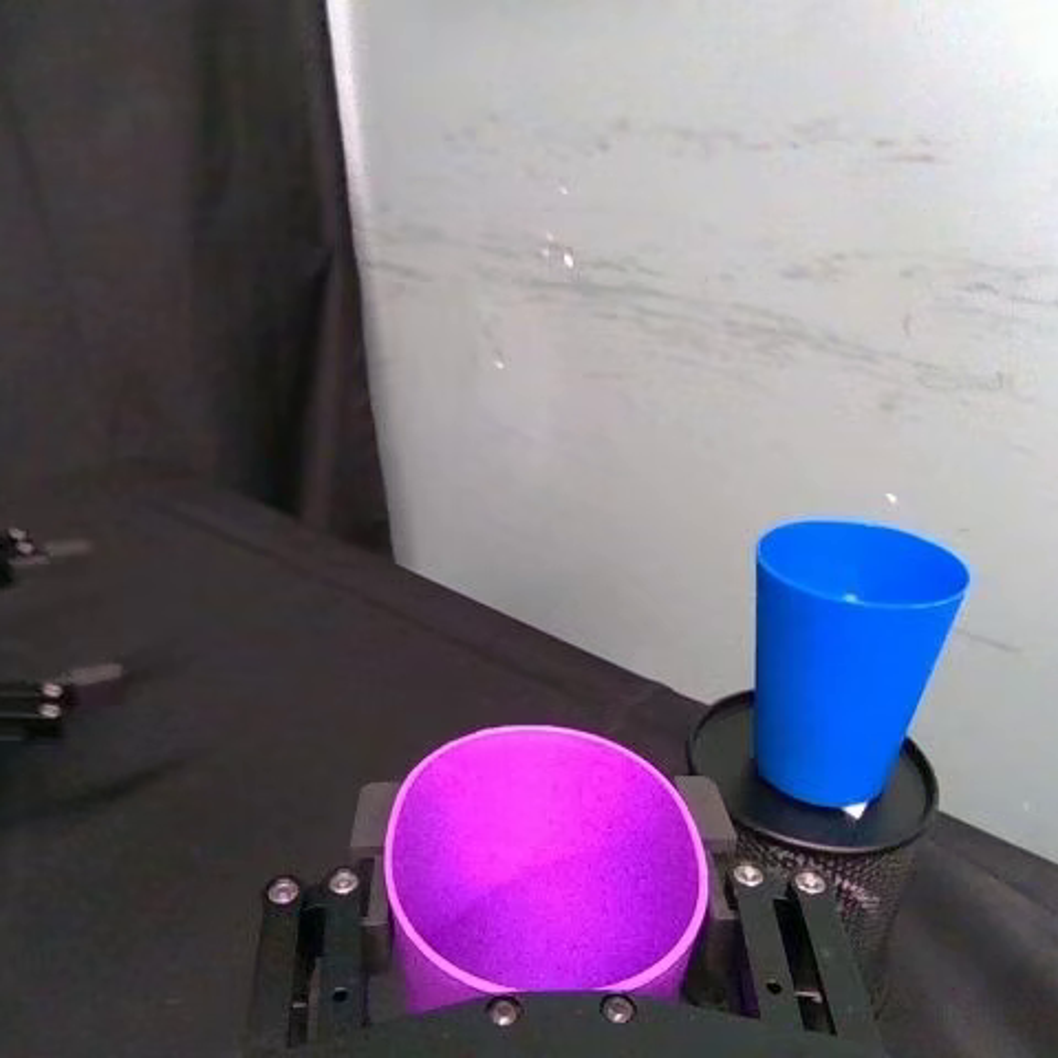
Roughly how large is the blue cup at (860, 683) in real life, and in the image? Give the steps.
Actual size ≈ 9.4 cm
Opposite edges: (859, 804), (863, 524)
Size in the image = √((863 - 859)² + (804 - 524)²) = 280 px
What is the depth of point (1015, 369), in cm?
56.5
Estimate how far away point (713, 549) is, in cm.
78.1
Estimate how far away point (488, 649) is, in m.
0.546
